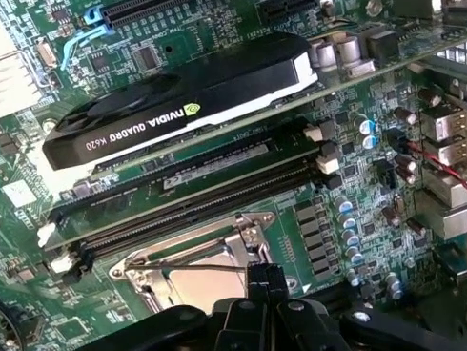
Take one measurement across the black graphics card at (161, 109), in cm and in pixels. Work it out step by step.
Real size ≈ 8.6 cm
Edge pixels: (45, 154), (306, 53)
Size in the image = √((306 − 45)² + (154 − 53)²) = 280 px
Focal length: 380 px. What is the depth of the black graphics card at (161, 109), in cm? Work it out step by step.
Depth = focal length × real size ÷ size in the image = 380 × 8.6 ÷ 280 = 11.7 cm
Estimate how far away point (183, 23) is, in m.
0.167
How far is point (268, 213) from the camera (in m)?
0.217
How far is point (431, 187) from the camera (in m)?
0.218
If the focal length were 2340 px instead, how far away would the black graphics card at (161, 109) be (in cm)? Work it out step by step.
Depth = focal length × real size ÷ size in the image = 2340 × 8.6 ÷ 280 = 71.9 cm
